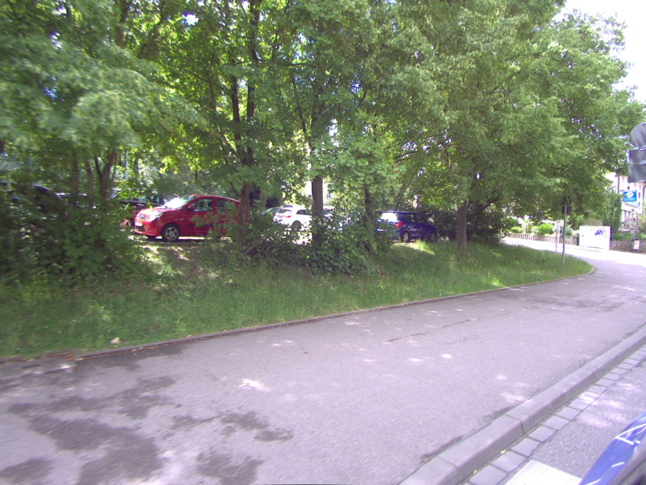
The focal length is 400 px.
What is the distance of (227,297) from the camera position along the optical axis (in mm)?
6712

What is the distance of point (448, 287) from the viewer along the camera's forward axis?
1014cm

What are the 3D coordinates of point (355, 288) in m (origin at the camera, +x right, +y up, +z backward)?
(0.70, -0.98, -8.83)

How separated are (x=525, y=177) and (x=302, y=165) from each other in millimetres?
6953

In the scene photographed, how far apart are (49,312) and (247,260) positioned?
4.97 m

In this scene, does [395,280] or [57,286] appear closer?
[57,286]

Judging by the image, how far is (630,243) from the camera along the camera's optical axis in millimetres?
33394

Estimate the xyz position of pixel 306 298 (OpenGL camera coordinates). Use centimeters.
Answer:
(-31, -97, -728)

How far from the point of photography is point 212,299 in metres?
6.65

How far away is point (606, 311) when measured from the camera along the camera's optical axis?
25.8 feet

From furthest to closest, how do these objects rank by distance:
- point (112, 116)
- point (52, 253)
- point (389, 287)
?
point (389, 287), point (52, 253), point (112, 116)

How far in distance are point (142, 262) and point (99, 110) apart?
5707 mm

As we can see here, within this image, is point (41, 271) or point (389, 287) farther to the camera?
point (389, 287)

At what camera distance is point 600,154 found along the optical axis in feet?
49.5

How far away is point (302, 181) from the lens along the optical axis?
812 cm

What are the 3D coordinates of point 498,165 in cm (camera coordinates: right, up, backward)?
(605, 255, -1407)

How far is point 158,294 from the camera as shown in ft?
22.6

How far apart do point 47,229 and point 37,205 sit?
654 mm

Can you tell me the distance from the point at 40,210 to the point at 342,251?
7050mm

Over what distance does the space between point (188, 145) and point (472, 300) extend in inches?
339

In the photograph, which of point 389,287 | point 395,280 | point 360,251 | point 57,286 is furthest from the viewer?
point 360,251

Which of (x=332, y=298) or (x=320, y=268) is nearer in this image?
(x=332, y=298)

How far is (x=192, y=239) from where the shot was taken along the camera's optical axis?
12541mm
